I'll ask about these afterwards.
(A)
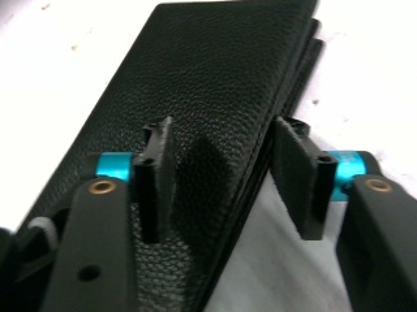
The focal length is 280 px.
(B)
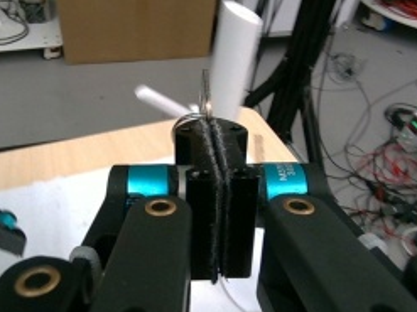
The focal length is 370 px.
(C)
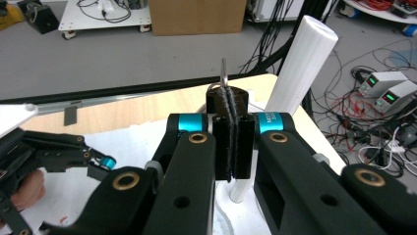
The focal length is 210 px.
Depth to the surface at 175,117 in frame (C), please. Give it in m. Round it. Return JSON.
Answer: {"answer_m": 0.10}
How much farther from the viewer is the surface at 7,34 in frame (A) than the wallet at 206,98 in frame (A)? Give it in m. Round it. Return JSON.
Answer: {"answer_m": 0.15}
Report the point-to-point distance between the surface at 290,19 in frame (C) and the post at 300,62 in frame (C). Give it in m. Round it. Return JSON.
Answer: {"answer_m": 2.05}
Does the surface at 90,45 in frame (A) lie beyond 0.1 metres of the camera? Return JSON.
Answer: {"answer": true}
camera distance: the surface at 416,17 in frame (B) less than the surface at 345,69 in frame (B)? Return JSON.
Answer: {"answer": false}
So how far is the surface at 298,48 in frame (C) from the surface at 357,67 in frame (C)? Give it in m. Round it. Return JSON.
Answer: {"answer_m": 1.96}
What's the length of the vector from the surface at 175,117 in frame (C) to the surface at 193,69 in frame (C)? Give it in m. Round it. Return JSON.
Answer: {"answer_m": 1.48}
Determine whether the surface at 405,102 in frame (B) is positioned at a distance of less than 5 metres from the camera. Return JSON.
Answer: {"answer": true}
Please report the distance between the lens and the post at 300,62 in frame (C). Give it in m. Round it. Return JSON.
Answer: {"answer_m": 0.11}
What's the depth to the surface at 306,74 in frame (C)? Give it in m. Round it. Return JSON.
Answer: {"answer_m": 0.12}
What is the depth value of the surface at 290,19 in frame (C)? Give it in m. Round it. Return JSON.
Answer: {"answer_m": 1.86}
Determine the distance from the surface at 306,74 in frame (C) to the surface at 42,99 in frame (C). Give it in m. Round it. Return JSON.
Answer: {"answer_m": 1.55}
